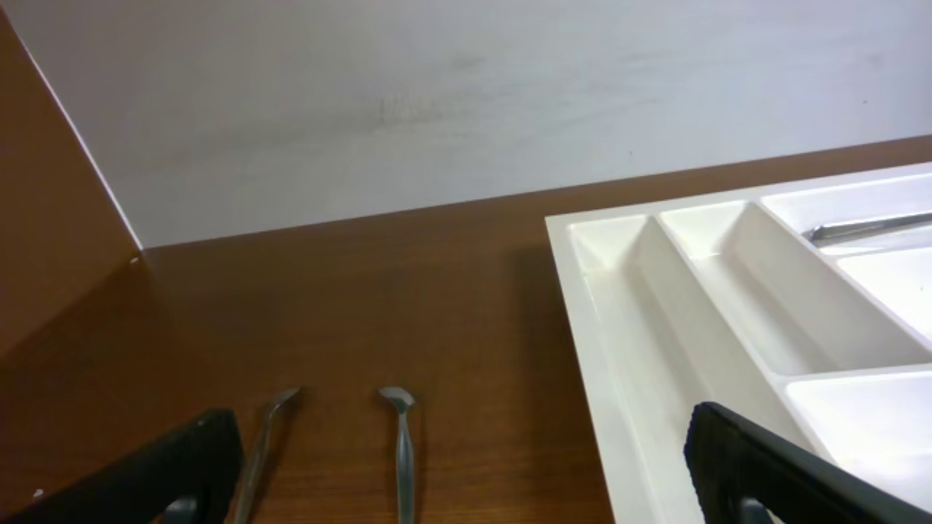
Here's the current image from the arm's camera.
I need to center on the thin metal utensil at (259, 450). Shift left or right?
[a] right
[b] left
b

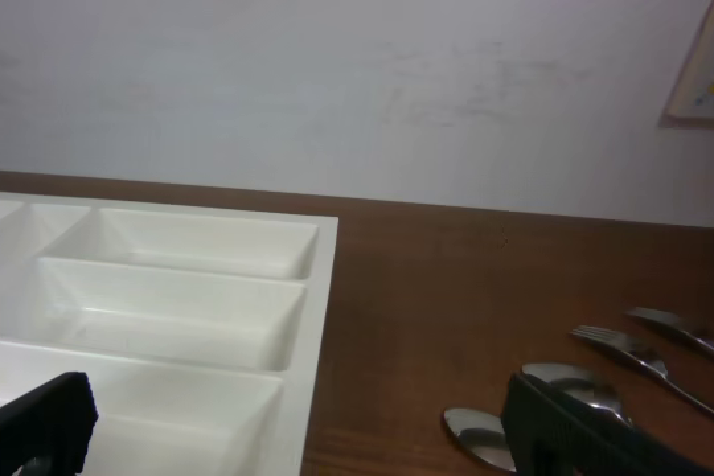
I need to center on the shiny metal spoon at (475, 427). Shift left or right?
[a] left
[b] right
b

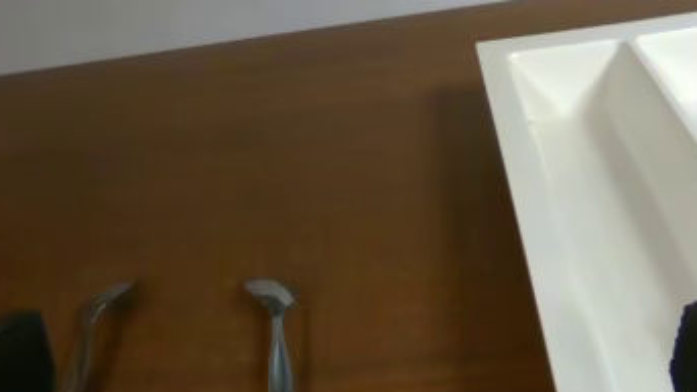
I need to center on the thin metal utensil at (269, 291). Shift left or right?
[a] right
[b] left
b

